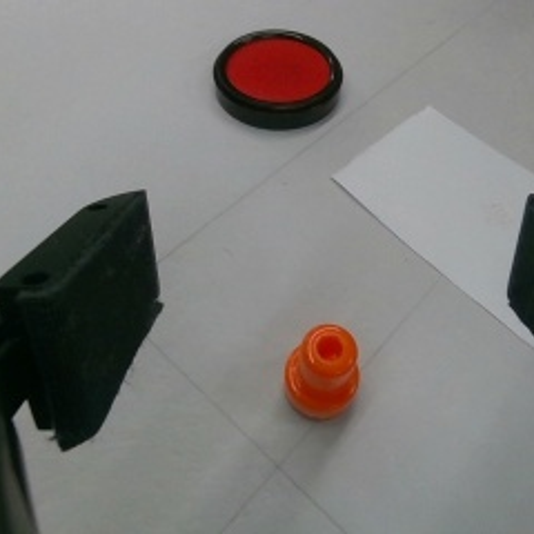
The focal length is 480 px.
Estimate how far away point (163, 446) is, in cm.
15.8
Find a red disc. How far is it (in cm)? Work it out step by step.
Pixel: (277, 67)
Opposite edges: (228, 71), (330, 71)
Apparent size = 330 - 228 = 102 px
Actual size ≈ 5.3 cm
Distance = focal length · actual size / apparent size = 480 · 5.3 / 102 = 24.9 cm
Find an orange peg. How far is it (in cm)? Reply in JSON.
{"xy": [321, 377], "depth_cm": 14.5}
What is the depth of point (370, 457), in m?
0.161
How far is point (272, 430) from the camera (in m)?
0.163
